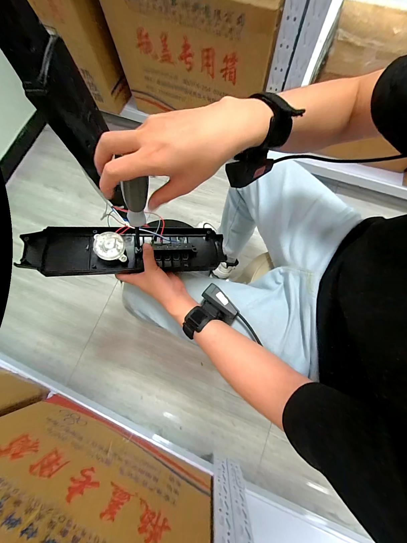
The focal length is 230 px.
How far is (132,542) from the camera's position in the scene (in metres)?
0.420

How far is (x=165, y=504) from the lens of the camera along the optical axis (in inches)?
21.30

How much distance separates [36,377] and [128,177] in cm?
99.8

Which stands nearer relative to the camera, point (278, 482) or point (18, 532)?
point (18, 532)

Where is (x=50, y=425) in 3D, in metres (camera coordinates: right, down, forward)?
(-0.413, 0.415, 0.617)

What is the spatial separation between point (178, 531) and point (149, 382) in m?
0.511

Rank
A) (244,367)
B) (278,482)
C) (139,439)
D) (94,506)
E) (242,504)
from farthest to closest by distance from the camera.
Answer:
(278,482), (139,439), (242,504), (94,506), (244,367)

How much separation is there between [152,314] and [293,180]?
43.5 centimetres

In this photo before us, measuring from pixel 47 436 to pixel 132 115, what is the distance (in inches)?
56.35

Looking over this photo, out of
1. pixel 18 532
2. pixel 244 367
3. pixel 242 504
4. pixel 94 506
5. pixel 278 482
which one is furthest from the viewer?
pixel 278 482

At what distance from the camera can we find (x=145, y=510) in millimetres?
499

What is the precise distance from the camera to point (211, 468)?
0.763 meters

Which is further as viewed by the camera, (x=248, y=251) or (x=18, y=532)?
(x=248, y=251)

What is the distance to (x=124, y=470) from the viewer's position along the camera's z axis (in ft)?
1.906

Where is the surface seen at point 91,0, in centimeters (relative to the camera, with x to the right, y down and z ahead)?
(-39.8, -96.4, 81.5)

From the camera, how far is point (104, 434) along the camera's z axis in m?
0.686

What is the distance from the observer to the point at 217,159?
0.234 metres

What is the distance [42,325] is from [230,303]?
1.025 metres

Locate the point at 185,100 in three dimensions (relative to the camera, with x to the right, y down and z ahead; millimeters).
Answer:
(-85, -801, 1073)

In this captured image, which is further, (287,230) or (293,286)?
(287,230)

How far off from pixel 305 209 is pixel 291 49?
0.563 m

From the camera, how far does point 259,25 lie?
65.6 centimetres

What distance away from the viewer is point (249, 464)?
859mm
